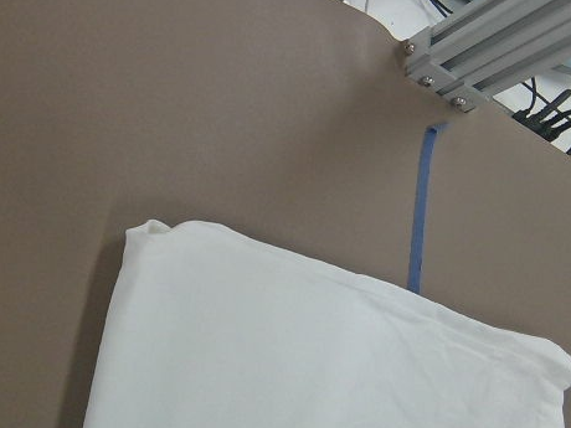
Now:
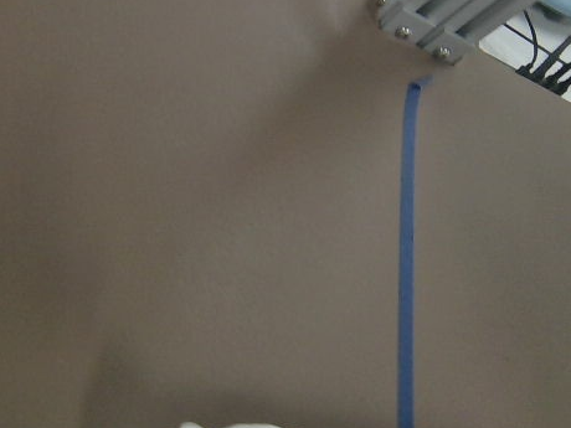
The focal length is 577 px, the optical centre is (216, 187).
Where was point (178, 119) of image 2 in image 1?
[228, 149]
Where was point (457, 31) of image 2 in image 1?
[474, 85]
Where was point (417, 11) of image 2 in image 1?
[442, 65]
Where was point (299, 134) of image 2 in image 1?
[331, 169]
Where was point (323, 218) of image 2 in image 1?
[347, 248]
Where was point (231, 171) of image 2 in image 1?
[271, 200]
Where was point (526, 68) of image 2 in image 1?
[524, 113]
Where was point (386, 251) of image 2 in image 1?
[399, 281]
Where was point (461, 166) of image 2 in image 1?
[466, 208]
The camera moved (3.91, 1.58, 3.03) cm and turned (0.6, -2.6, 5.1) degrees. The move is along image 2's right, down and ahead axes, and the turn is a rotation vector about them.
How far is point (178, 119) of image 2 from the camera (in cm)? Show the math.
Match in image 1: (228, 149)
Lens distortion: small
Corrected for the turn = (228, 149) rotated by (-0.6, 2.6, -5.1) degrees = (251, 153)
Parallax in x = 251 − 178 = 73 px
Pixels from centre = 251 − 216 = 35 px
Depth = (focal length × move right − pixels from centre × move ahead) ÷ parallax = (577 × 3.91 − 35 × 3.03) ÷ 73 = (2256.07 − 106.05) ÷ 73 = 2150.02 ÷ 73 = 29.5 cm
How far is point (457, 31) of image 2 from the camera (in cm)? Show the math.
Match in image 1: (474, 85)
Lens distortion: small
Corrected for the turn = (474, 85) rotated by (-0.6, 2.6, -5.1) degrees = (495, 65)
Parallax in x = 495 − 457 = 38 px
Pixels from centre = 495 − 216 = 279 px
Depth = (focal length × move right − pixels from centre × move ahead) ÷ parallax = (577 × 3.91 − 279 × 3.03) ÷ 38 = (2256.07 − 845.37) ÷ 38 = 1410.7 ÷ 38 = 37.1 cm
